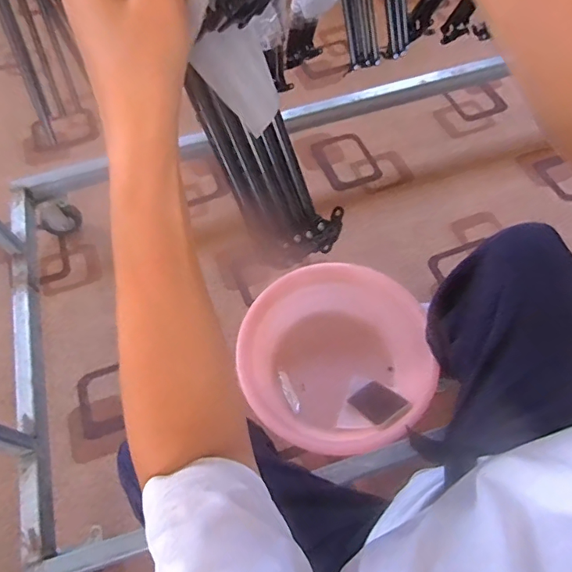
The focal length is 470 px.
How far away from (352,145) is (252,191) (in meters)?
1.038

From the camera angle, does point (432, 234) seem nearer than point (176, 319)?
No

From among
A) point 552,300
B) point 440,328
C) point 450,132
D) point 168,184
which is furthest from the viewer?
point 450,132

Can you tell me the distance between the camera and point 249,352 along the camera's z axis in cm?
89.3

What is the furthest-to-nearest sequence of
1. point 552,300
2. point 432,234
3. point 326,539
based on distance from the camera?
point 432,234 > point 552,300 > point 326,539

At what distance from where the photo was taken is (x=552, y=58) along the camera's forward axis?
26.4 cm

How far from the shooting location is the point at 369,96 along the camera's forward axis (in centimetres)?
113.6

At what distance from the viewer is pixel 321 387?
98.2cm

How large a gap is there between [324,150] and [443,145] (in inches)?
12.32

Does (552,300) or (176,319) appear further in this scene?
(552,300)

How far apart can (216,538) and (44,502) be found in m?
0.680

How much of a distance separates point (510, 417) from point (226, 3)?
1.647ft

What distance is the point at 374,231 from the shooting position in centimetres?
110.3

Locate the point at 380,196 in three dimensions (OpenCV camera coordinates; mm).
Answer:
(234, -221, 1169)

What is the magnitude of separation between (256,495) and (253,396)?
1.912 ft

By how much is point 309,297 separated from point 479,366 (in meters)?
0.456

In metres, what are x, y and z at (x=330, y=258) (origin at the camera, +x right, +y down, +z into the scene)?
(0.102, -0.063, 1.077)

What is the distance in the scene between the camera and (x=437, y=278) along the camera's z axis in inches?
42.71

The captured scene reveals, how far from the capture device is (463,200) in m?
1.168

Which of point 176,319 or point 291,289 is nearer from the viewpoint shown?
point 176,319

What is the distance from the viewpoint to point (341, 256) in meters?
1.060

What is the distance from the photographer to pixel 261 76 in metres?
0.283

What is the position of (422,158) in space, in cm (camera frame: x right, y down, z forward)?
(36.6, -34.3, 127.0)
